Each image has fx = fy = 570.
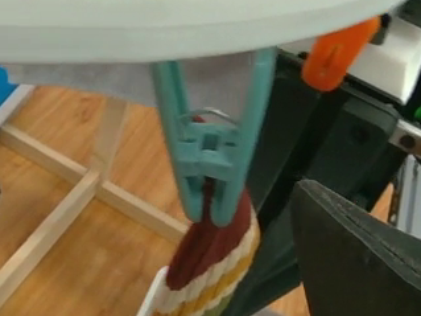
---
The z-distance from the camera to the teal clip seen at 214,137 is 14.6 centimetres.
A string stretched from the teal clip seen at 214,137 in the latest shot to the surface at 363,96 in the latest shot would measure 11.7 centimetres.
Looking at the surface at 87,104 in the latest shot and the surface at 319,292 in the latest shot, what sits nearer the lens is the surface at 319,292 in the latest shot.
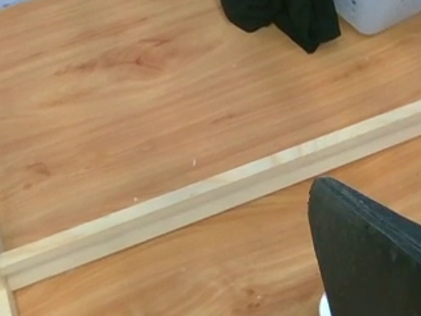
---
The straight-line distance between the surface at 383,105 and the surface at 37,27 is 38.1 centimetres.
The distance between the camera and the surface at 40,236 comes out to 49.0 centimetres.
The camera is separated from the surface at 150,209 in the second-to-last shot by 66.3 centimetres.
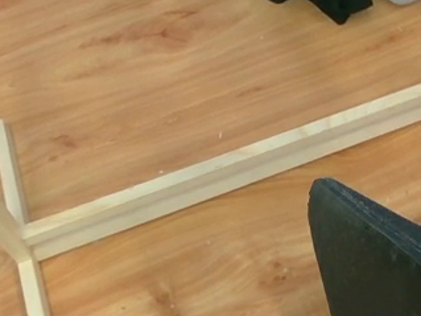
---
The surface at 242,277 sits 45.8 centimetres from the camera.
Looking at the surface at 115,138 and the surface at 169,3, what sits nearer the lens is the surface at 115,138.
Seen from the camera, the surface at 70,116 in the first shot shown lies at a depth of 75.4 centimetres.
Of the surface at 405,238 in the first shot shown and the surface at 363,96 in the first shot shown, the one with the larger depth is the surface at 363,96 in the first shot shown.
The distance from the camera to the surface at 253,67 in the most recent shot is 56.5 centimetres.
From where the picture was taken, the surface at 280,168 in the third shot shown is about 49.3 centimetres away.
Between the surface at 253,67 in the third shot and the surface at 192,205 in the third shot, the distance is 16.3 centimetres.
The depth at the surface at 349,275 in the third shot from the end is 11.1 centimetres.
